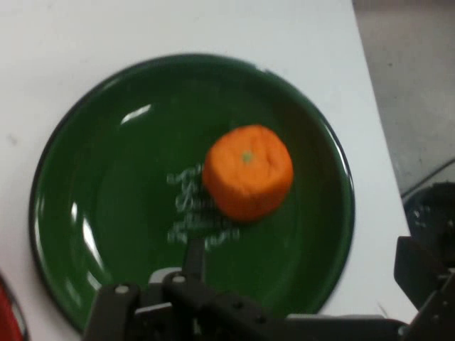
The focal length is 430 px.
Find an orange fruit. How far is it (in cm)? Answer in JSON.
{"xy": [249, 172], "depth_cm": 29.5}
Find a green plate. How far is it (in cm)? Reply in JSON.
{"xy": [119, 200], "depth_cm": 32.1}
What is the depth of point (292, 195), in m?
0.33
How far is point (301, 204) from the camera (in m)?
0.33
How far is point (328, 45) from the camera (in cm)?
37.1
